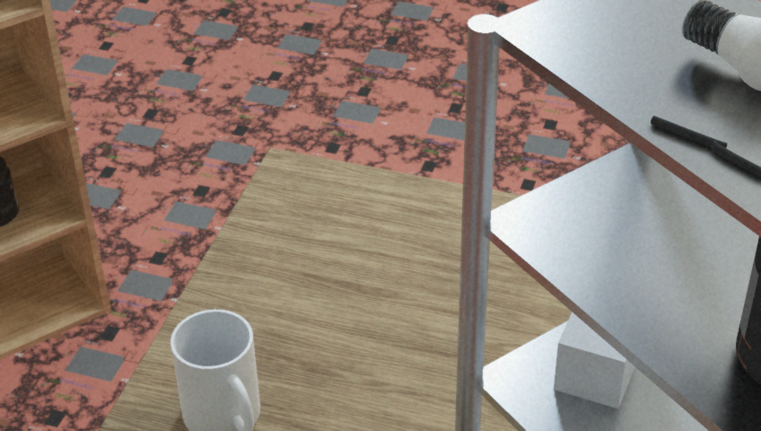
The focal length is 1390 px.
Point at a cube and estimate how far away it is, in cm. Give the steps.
Location: (590, 365)
Edge pixels: (557, 348), (630, 377)
Span in the image = √((630 - 557)² + (377 - 348)²) = 79 px
Actual span ≈ 5.8 cm
Depth = focal length × actual span / span in the image = 1390 × 5.8 / 79 = 102.1 cm
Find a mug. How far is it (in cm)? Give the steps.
Location: (221, 385)
Edge pixels: (176, 376), (256, 367)
Span in the image = √((256 - 176)² + (376 - 367)²) = 81 px
Actual span ≈ 8.0 cm
Depth = focal length × actual span / span in the image = 1390 × 8.0 / 81 = 137.3 cm
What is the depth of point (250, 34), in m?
3.247
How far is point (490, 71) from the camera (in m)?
0.860
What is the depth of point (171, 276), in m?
2.631
